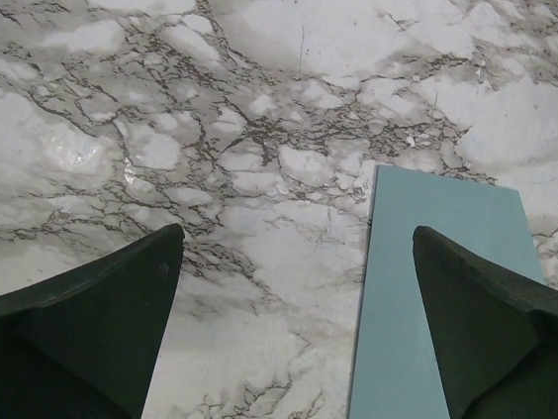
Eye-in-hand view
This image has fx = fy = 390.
How far must the arm move sideways so the gripper is aligned with the envelope @ (399, 290)? Answer in centimeters. Round it. Format: JSON Positive means right.

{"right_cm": 7}

What's the forward offset of the envelope @ (399, 290) from the fingertips along the tool axis? Answer in centimeters. Round it. Format: JSON

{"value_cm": 4}

